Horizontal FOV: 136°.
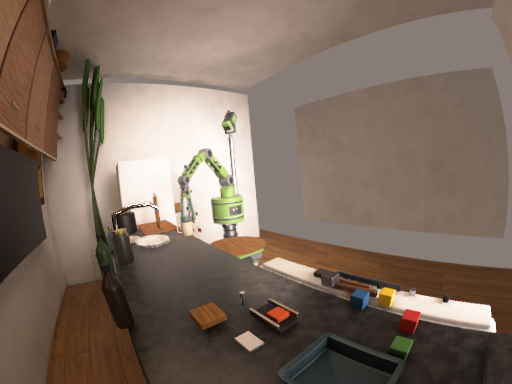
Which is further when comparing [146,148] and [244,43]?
[146,148]

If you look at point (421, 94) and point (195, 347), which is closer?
point (195, 347)

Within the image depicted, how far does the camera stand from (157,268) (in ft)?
3.353

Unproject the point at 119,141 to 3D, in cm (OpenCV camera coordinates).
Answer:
(-204.6, -75.7, 272.5)

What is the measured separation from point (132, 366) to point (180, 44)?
11.379 ft

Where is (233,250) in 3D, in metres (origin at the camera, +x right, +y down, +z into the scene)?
(-0.140, 0.363, 1.299)

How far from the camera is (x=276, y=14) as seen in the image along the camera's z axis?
1.839m

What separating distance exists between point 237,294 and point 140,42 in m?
2.895

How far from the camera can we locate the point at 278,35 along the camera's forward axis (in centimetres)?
228.7

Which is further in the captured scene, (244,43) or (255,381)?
(244,43)

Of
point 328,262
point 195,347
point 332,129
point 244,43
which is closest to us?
point 195,347

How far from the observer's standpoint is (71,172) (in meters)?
2.269

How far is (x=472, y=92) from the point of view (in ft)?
6.860

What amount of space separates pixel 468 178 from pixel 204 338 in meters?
4.387

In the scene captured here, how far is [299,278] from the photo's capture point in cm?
90.1

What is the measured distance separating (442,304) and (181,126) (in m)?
3.759

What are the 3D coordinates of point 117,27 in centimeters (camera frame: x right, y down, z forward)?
(-152.7, -181.4, 153.1)

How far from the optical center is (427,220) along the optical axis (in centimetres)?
318.0

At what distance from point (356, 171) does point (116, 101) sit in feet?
15.589

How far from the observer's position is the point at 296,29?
214.4 cm

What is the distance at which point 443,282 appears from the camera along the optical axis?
1.634 metres

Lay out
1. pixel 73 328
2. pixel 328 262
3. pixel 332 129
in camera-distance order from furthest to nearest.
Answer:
pixel 332 129, pixel 328 262, pixel 73 328

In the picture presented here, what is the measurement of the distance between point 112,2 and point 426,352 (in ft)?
9.638
